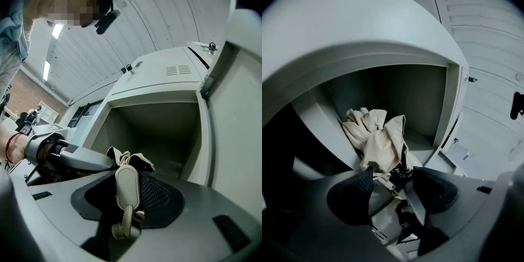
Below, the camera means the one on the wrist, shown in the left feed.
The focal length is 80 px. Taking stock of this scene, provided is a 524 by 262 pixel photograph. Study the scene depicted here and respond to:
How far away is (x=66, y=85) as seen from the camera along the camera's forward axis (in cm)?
262.2

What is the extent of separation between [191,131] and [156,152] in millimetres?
260

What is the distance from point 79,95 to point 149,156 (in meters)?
4.08

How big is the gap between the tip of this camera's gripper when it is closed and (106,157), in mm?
32

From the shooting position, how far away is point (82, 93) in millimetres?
2936

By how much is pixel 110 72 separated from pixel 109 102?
225.4cm

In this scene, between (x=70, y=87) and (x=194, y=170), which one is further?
(x=70, y=87)

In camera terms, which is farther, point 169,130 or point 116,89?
point 169,130

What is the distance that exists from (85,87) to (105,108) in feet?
11.14

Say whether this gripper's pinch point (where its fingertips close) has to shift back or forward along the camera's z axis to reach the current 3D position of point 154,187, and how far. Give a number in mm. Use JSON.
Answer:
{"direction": "back", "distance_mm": 40}

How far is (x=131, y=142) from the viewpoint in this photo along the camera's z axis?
44.7 cm

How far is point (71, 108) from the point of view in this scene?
3.25 m

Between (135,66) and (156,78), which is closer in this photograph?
(156,78)

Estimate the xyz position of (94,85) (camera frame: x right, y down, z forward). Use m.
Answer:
(-1.331, -1.670, 2.421)

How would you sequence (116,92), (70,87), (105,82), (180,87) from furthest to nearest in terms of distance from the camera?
1. (70,87)
2. (105,82)
3. (116,92)
4. (180,87)

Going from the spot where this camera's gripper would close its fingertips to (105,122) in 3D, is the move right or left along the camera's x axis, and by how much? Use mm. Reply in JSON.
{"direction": "left", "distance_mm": 87}

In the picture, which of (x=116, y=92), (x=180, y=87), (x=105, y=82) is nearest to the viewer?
(x=180, y=87)

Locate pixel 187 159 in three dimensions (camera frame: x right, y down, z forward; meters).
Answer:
(0.219, 0.108, 0.250)

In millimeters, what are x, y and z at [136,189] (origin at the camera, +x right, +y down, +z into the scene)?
(8, 78, 89)

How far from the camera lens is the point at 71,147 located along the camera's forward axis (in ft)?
0.30

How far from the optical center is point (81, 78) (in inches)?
85.15

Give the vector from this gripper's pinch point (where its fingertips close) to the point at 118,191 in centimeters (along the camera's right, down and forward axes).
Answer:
(-0.8, 3.0, -2.0)

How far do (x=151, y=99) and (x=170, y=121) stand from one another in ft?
0.40

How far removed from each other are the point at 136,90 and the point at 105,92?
2440 millimetres

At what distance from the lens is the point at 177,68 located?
16.6 cm

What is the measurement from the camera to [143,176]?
8.7 cm

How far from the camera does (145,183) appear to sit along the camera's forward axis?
85 mm
